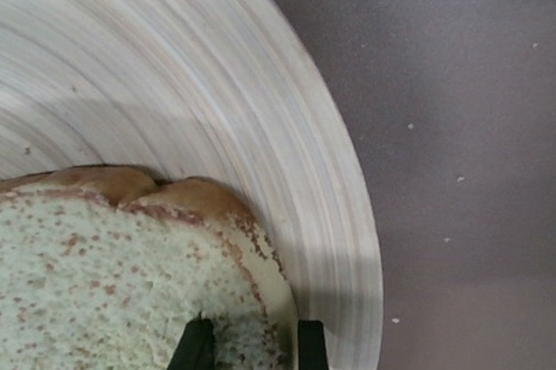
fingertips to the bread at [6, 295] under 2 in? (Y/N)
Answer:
N
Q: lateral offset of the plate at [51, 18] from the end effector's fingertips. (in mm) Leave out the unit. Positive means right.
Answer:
-55
